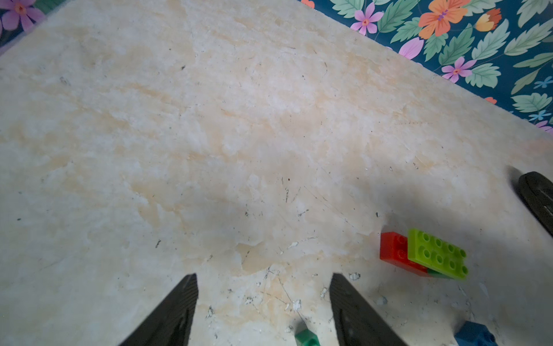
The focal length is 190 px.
The forward distance from the fingertips along the approach axis to the red brick at pixel (392, 250) is 10.4cm.
From the current fingertip position, the blue brick at pixel (474, 334) is reached by moving 24.0cm to the right, 16.6cm down and 5.8cm forward.
The separation between the fingertips and the lime-green brick at pixel (437, 257) measures 21.4cm.
For the fingers to line up with the red brick at pixel (392, 250), the hand should shift 14.9cm to the right.
